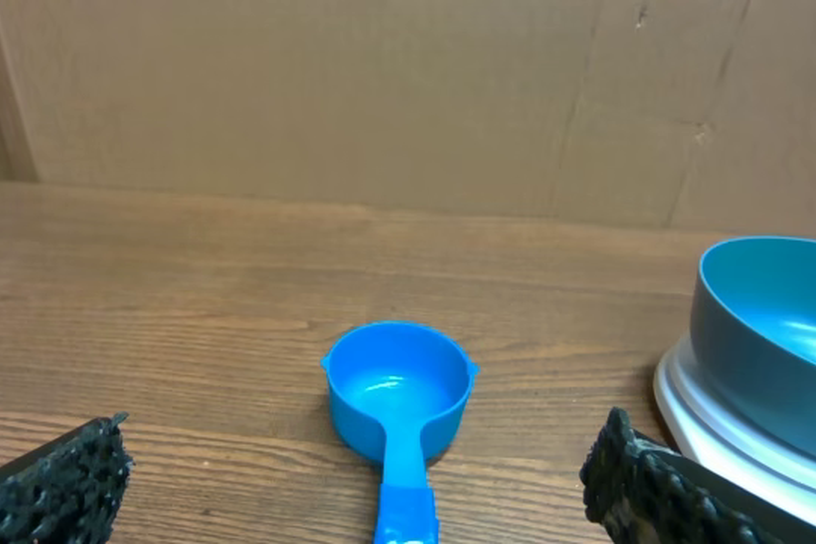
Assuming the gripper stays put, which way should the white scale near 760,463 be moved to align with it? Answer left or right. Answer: Left.
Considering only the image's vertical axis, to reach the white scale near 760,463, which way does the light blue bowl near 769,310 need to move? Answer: Down.
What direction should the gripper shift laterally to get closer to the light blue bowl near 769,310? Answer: Right.
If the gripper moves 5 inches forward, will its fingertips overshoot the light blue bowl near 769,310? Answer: No.
